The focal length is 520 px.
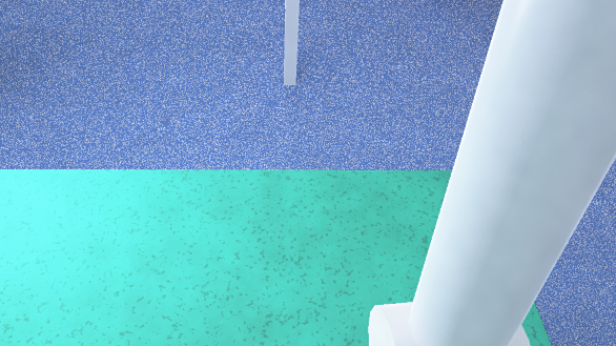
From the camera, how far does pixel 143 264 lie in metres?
0.627

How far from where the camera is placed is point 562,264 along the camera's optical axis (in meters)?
1.451

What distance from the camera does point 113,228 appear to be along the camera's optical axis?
2.169 feet

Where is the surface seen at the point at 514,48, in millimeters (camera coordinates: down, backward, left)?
(-49, -212, -80)

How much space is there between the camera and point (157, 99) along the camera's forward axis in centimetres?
184.1

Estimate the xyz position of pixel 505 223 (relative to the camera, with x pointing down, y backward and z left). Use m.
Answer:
(0.024, -0.257, -0.092)

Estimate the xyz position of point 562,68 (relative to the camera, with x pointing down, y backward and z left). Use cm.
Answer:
(-3.9, -20.2, -9.3)

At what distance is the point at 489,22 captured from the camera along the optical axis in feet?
7.527

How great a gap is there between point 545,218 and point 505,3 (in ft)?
0.323

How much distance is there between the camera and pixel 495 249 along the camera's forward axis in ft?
0.883

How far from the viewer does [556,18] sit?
193 mm

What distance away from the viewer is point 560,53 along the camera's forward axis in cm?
19.9

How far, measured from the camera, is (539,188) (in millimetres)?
238
